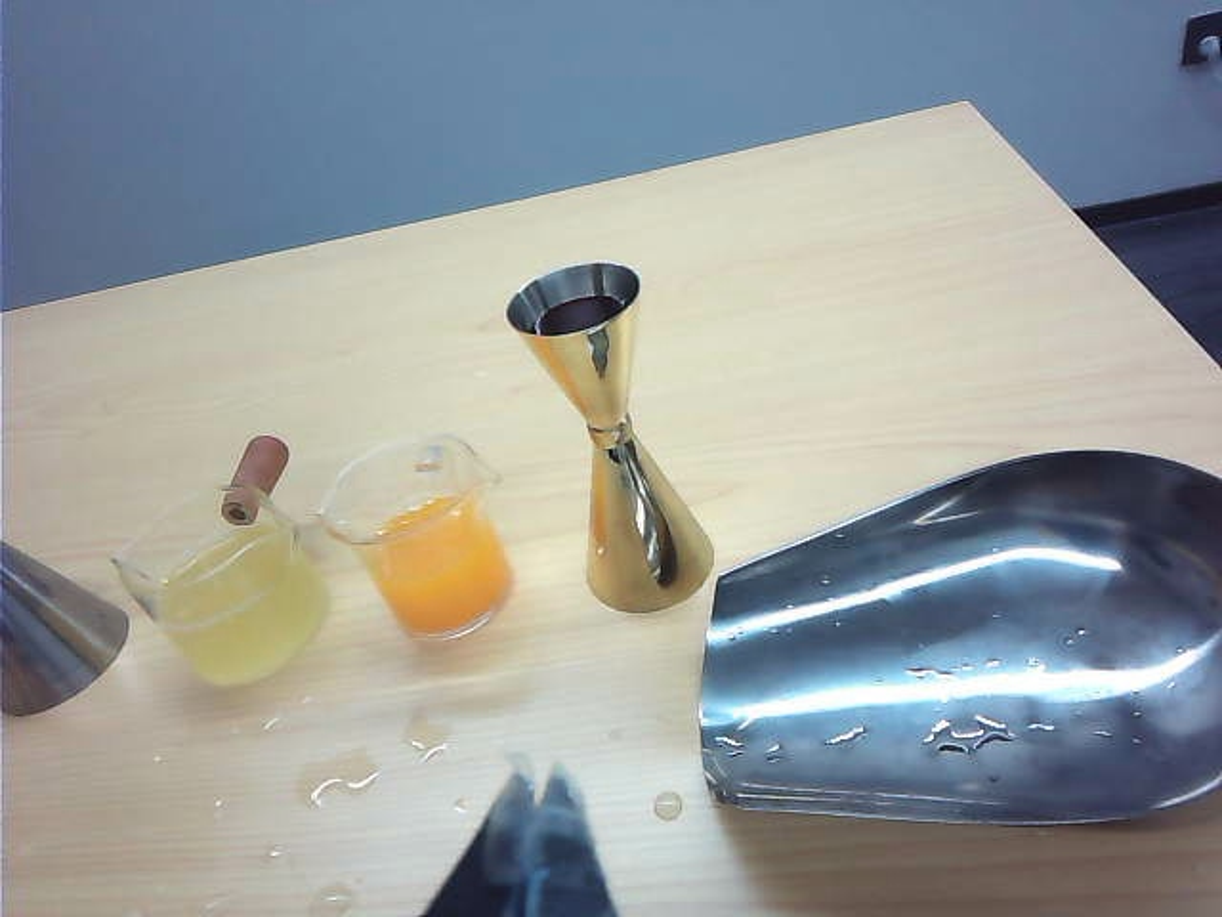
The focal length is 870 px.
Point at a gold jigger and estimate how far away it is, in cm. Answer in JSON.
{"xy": [575, 316], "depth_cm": 27.5}
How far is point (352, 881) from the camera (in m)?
0.275
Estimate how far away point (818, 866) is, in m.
0.247
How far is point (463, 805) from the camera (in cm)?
28.7
